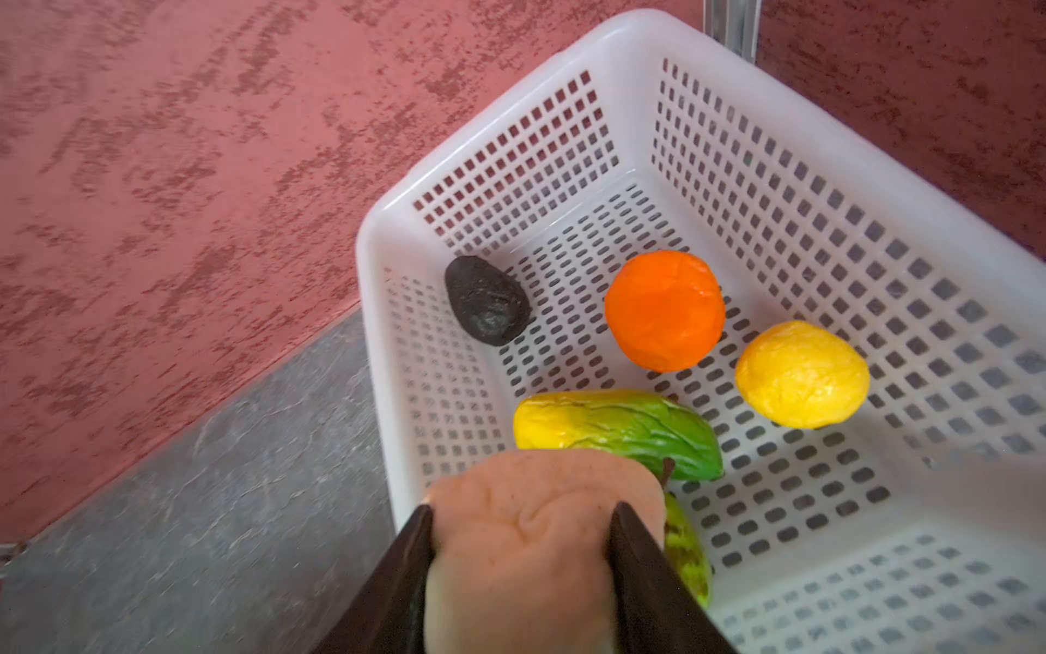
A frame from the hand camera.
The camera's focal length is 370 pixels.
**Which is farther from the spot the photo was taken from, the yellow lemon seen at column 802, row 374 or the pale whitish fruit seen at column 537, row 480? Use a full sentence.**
When the yellow lemon seen at column 802, row 374 and the pale whitish fruit seen at column 537, row 480 are compared by camera distance, the farther is the yellow lemon.

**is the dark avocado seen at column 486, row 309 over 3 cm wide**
Yes.

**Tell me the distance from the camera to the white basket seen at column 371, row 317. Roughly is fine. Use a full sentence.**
Measured from the camera, the white basket seen at column 371, row 317 is 25 cm away.

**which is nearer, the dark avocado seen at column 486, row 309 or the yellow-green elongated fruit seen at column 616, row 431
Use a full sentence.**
For the dark avocado seen at column 486, row 309 versus the yellow-green elongated fruit seen at column 616, row 431, closer to the camera is the yellow-green elongated fruit.

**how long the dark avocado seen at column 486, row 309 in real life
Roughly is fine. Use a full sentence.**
The span of the dark avocado seen at column 486, row 309 along its longest direction is 8 cm.

